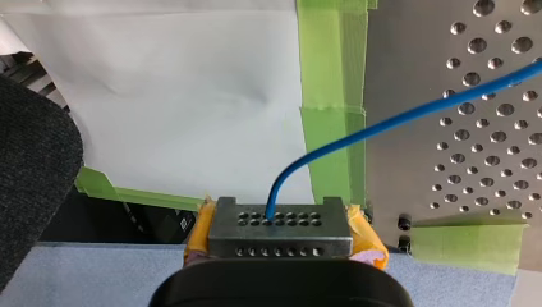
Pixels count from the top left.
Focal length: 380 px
[INFO] camera range to the perforated table @ (485, 159): 0.250 metres
[INFO] the surface at (127, 230) distance from viewpoint: 0.813 metres
[INFO] far object the surface at (467, 132) vs the surface at (165, 73): the surface at (165, 73)
